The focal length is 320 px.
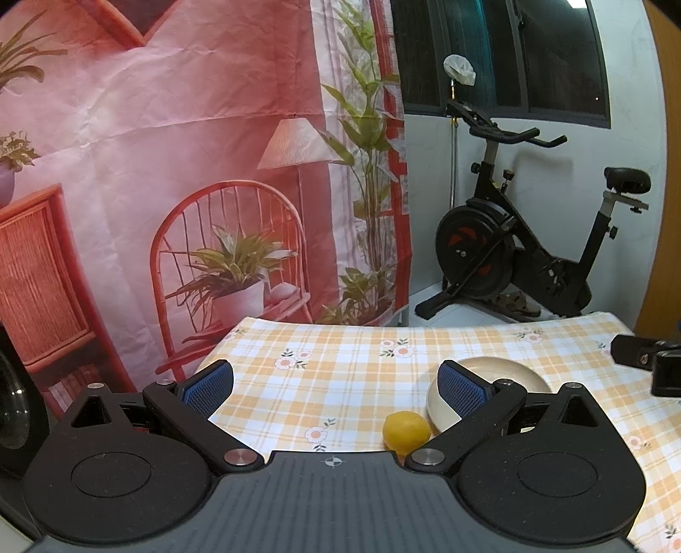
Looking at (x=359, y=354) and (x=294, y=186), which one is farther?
(x=294, y=186)

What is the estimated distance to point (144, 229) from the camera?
533 millimetres

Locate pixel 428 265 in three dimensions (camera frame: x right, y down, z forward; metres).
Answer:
(0.544, -0.131, 1.767)

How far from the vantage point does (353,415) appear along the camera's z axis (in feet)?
1.433

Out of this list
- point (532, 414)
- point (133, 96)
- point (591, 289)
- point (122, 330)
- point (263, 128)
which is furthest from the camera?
point (591, 289)

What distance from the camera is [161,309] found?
60.1cm

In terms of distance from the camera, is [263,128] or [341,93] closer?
[263,128]

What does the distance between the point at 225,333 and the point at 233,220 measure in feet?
0.878

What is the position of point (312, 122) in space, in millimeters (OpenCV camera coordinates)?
(-55, -429, 745)

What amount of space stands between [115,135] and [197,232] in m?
0.272

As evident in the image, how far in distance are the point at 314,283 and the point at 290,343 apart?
316 mm

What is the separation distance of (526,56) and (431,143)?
78.8 centimetres

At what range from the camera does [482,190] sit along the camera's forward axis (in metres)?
1.302

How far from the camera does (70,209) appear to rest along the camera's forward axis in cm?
41.1

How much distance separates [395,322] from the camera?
1.304 m

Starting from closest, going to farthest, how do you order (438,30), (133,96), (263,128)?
(133,96) → (263,128) → (438,30)

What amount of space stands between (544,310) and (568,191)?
63.3 cm

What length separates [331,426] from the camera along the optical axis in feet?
1.386

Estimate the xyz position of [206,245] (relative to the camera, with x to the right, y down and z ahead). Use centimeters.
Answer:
(-27.3, -9.1, 64.2)

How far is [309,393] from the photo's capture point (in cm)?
48.8

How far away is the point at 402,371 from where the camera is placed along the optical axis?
1.690 ft

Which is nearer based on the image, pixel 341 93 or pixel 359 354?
pixel 359 354

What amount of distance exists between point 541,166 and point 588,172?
0.851ft
